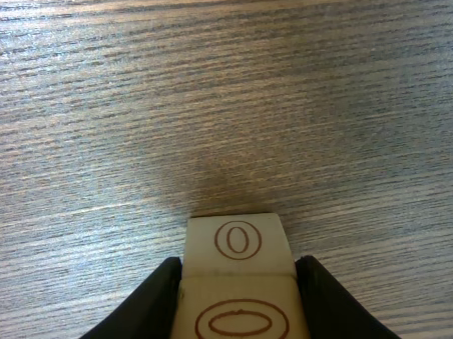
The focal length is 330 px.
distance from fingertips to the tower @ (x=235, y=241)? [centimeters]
1.0 cm
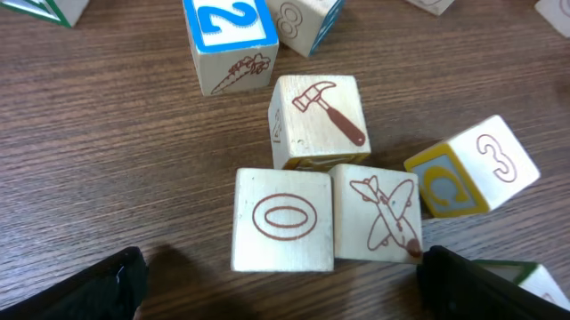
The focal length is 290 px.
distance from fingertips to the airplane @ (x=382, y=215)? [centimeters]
3.7 cm
